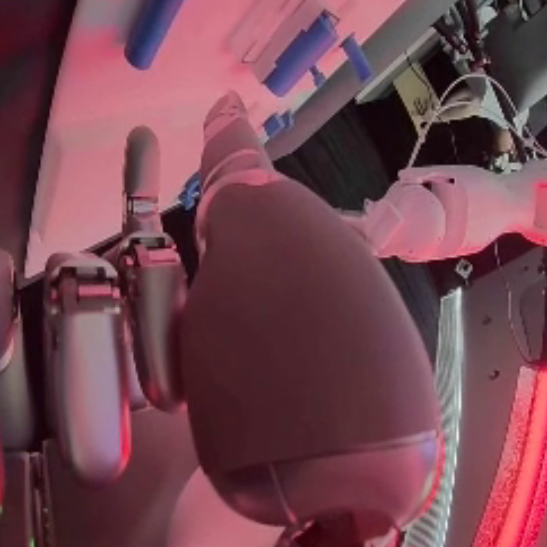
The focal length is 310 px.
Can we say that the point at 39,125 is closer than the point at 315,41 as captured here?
Yes

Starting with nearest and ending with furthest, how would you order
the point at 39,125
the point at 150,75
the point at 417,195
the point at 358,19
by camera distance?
the point at 39,125 → the point at 150,75 → the point at 358,19 → the point at 417,195

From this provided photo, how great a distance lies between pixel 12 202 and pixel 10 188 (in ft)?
0.051

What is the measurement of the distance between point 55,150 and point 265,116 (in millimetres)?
243

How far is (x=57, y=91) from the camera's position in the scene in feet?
0.333

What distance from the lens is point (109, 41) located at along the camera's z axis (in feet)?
0.333

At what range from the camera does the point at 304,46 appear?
18.3 cm

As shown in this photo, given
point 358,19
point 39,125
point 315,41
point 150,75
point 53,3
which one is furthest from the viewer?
point 358,19

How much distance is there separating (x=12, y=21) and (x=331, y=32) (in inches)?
7.15

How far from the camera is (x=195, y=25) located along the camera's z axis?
0.133 metres

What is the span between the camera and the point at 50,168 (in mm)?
144

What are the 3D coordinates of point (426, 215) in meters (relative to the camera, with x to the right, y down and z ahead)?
(0.215, -0.058, 0.404)

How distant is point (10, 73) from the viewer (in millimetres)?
77

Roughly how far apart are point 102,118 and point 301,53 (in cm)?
13.6

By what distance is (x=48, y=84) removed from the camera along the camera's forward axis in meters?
0.098

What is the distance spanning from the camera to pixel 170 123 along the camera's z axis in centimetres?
20.7

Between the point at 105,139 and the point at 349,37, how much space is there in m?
0.252

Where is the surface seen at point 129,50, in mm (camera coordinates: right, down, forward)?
(-57, -75, 102)

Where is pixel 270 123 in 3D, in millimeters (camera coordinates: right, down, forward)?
(0, -140, 341)

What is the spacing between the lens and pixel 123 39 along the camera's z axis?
4.18 inches

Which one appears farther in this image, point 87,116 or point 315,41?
point 315,41

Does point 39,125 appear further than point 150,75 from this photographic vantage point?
No

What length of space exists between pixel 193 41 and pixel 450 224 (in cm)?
42.2
